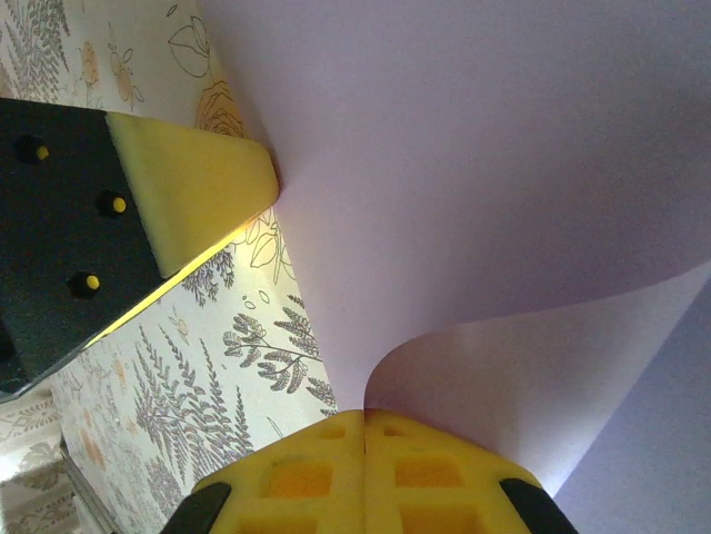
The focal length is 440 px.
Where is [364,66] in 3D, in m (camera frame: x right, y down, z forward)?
(0.001, -0.041, 0.089)

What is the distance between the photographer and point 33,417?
573mm

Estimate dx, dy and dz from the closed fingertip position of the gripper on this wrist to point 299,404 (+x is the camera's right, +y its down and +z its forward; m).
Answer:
(-0.020, 0.008, 0.043)

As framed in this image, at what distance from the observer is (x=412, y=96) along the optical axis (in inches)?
3.24

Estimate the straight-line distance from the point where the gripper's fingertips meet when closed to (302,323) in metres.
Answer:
0.041

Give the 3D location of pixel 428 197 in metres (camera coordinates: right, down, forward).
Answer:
(0.014, -0.014, 0.085)

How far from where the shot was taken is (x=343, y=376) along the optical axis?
117mm

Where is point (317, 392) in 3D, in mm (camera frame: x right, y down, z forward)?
(-12, 37, 128)

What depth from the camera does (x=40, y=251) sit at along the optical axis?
8.4 cm

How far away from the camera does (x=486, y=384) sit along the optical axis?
0.085m

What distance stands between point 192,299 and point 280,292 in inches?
2.48

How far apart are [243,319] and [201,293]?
1.16 inches

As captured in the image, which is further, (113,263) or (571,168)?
(113,263)

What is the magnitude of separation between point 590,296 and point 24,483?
74.9 centimetres

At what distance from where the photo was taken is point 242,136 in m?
0.125

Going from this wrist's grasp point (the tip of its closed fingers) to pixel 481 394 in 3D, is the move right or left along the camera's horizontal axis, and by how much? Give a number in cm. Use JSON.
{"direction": "right", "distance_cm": 2.3}

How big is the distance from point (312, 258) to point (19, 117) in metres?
0.067

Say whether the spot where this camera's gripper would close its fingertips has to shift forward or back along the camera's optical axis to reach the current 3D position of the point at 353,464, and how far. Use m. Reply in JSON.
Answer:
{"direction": "back", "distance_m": 0.025}

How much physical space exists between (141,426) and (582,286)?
288 millimetres

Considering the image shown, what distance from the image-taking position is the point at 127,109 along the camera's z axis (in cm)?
17.7

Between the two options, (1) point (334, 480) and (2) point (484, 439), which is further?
(2) point (484, 439)

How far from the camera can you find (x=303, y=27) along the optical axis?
0.323 feet

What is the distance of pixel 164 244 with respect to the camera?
0.089 m

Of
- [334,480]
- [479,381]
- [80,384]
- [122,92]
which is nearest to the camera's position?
[334,480]

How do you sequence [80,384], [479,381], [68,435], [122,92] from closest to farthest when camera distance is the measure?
[479,381] → [122,92] → [80,384] → [68,435]

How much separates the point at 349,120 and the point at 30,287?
73mm

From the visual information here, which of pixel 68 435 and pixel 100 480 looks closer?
pixel 100 480
